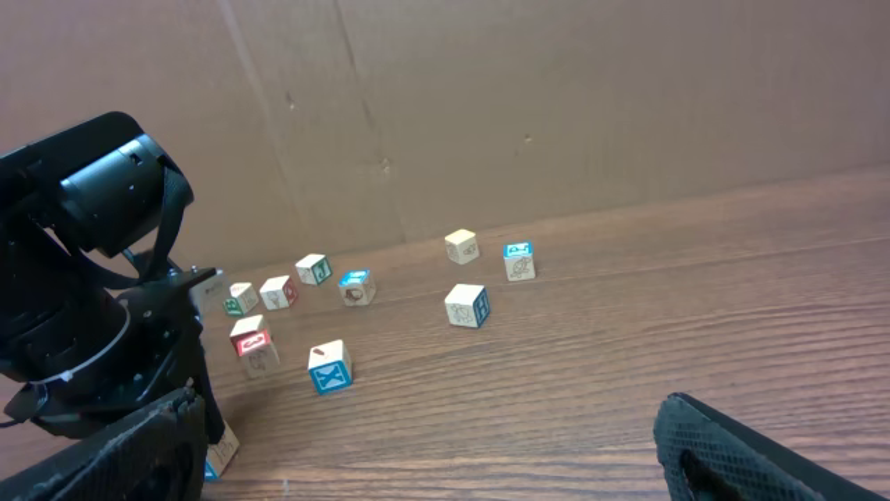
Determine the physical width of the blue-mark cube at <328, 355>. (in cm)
3.7
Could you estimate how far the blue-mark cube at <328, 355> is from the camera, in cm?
39.7
